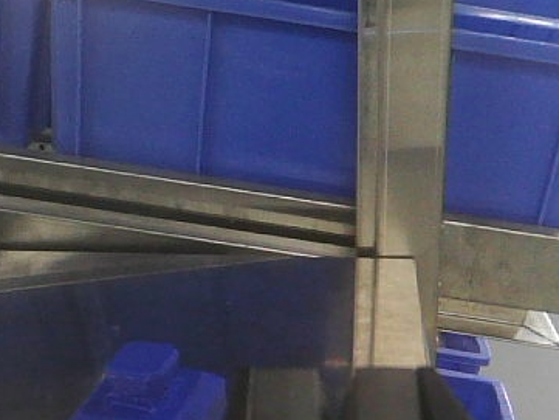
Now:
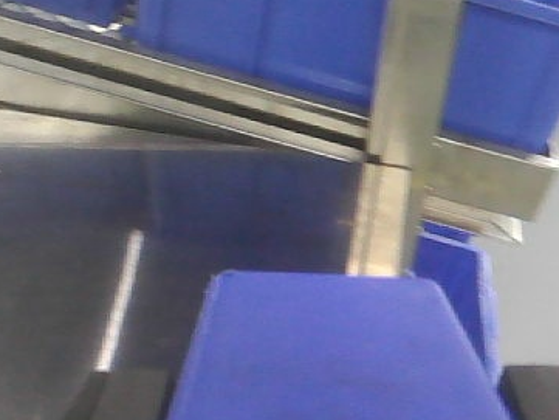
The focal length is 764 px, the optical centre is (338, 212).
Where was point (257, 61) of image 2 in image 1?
[207, 156]
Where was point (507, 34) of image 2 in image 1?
[505, 83]
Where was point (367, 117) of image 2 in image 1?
[352, 205]
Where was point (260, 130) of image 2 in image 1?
[219, 235]
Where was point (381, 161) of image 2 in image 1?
[377, 254]
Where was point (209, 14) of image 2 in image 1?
[142, 107]
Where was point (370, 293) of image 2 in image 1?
moved
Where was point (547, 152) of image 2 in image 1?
out of view
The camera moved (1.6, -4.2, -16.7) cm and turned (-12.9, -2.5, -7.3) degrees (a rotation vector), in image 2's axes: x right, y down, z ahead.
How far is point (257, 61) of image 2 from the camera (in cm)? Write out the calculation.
In image 1: (207, 156)
Lens distortion: small
Without the rotation = (207, 156) rotated by (12.9, 2.5, 7.3) degrees = (256, -37)
Parallax in y = -37 - 61 = -98 px
Pixels from centre = -37 - 212 = -249 px
Depth = (focal length * move down - pixels from centre * move ahead) / parallax = (764 * (-4.2) - (-249) * (-16.7)) / (-98) = (-3208.8 - 4158.3) / (-98) = -7367.1 / (-98) = 75.2 cm
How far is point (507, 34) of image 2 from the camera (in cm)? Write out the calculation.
In image 1: (505, 83)
Lens distortion: small
Without the rotation = (505, 83) rotated by (12.9, 2.5, 7.3) degrees = (580, -79)
Parallax in y = -79 - 34 = -113 px
Pixels from centre = -79 - 212 = -291 px
Depth = (focal length * move down - pixels from centre * move ahead) / parallax = (764 * (-4.2) - (-291) * (-16.7)) / (-113) = (-3208.8 - 4859.7) / (-113) = -8068.5 / (-113) = 71.4 cm
